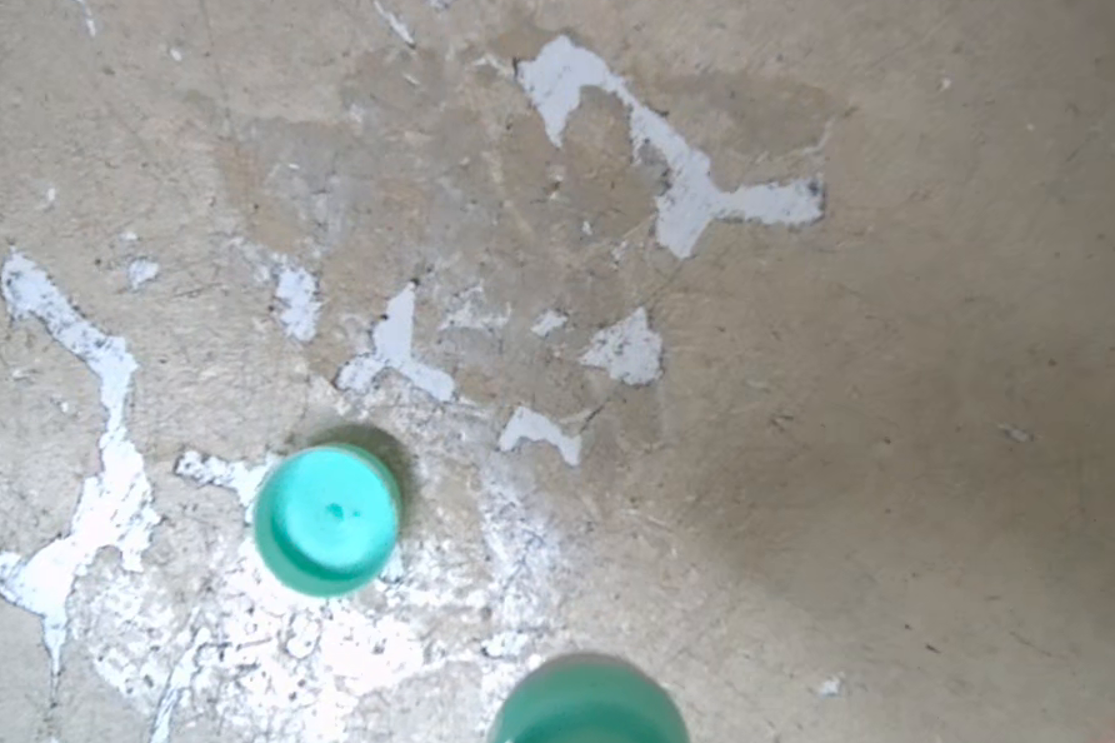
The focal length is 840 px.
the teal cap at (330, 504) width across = 27 mm
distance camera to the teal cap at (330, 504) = 161 mm
